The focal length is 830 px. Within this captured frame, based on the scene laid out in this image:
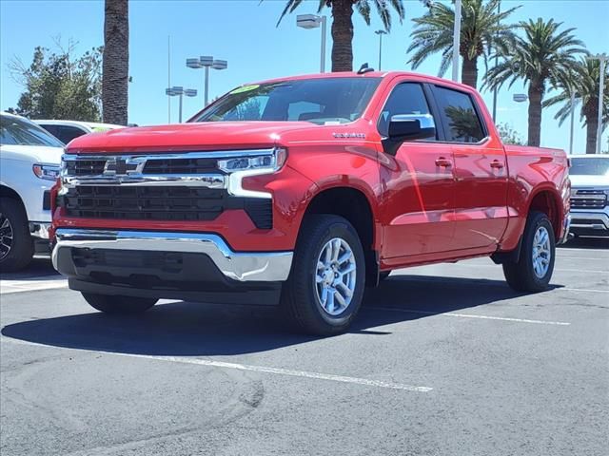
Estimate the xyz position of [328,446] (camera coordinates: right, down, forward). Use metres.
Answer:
(0.11, 0.99, 3.77)

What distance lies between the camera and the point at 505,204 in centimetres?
796

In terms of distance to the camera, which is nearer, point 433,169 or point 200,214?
point 200,214

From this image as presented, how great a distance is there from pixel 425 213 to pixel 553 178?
264cm

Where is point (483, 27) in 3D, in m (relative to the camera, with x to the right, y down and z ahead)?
(7.03, -7.89, 32.69)

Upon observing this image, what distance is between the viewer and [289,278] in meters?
5.66

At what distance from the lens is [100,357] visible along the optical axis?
5.37 metres

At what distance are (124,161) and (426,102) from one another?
2.86m

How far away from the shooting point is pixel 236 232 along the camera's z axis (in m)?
5.35

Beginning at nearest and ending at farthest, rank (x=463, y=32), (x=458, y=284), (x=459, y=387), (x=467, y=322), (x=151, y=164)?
(x=459, y=387) → (x=151, y=164) → (x=467, y=322) → (x=458, y=284) → (x=463, y=32)

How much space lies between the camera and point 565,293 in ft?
28.6

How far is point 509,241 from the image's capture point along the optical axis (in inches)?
320

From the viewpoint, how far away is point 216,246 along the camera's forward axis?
5.34 meters

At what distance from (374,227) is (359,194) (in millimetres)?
288

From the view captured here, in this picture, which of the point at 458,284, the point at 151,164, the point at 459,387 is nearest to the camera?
the point at 459,387

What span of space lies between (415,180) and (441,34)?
28755 mm

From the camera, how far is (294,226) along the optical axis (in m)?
5.54

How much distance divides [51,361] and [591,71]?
150 feet

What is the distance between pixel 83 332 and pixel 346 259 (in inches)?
79.8

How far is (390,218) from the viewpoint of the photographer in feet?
21.0

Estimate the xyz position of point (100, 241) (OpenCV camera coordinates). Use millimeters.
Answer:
(-1404, 95, 5734)

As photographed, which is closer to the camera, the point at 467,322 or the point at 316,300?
the point at 316,300

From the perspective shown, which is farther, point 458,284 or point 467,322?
point 458,284
